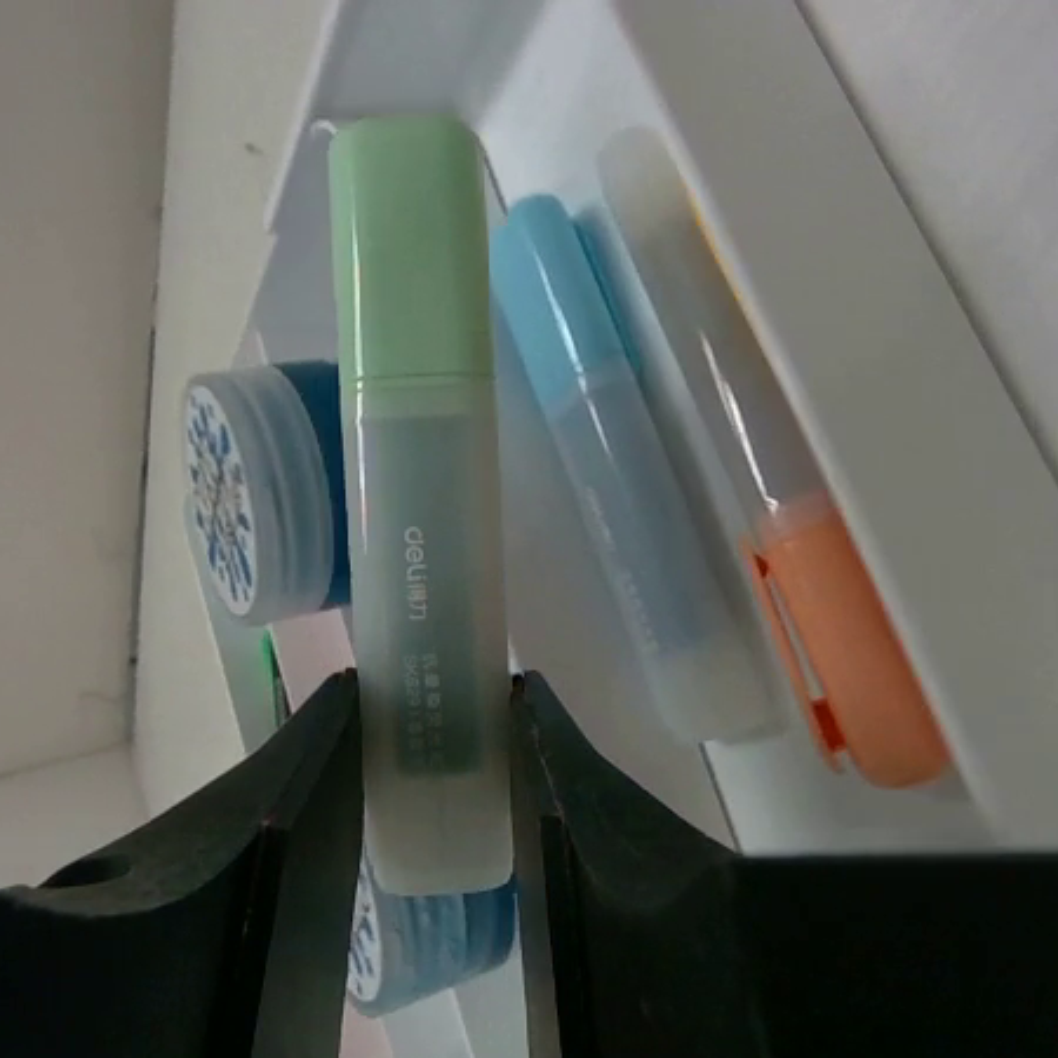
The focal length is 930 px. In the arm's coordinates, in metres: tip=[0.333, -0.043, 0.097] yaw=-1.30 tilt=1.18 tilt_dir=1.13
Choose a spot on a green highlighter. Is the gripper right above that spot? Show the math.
Green highlighter: pixel (414, 588)
Going straight down, the gripper lands at: (749, 630)
Gap right in the picture ≈ 0.007 m, after correcting for the viewing angle (in raw pixels, the point is left of the landing spot)
Gap up in the picture ≈ 0.020 m
Picture right, in the arm's axes = (cos(yaw), sin(yaw)) = (cos(-1.30), sin(-1.30)) = (0.267, -0.964)
Picture up, in the arm's axes = (-sin(yaw), cos(yaw)) = (0.964, 0.267)
Move = gap right × picture right + gap up × picture up = 0.007 × (0.267, -0.964) + 0.020 × (0.964, 0.267) = (0.021, -0.001) m
Goal = tip + move = (0.333, -0.043) + (0.021, -0.001) = (0.354, -0.044) m
Distance to move = √(0.021² + (-0.001)²) = 0.021 m
Lined up (within 0.02 m)? 0.021 ≥ 0.02, so no
